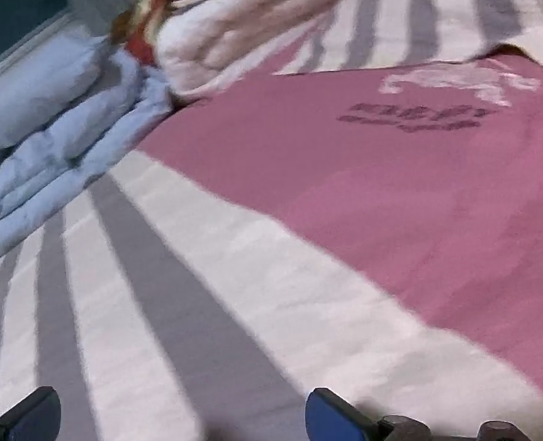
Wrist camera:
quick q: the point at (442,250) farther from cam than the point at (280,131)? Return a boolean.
false
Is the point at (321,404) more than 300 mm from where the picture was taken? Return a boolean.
false
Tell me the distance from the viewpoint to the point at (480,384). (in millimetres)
The camera is 149 mm from the point at (480,384).
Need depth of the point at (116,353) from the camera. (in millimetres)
Around 283 mm.
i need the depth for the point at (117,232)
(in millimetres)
Depth: 484 mm.
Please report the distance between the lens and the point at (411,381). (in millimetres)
Depth: 166 mm.
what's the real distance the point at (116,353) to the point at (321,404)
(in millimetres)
The distance is about 207 mm.
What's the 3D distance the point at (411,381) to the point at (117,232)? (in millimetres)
It's about 389 mm.
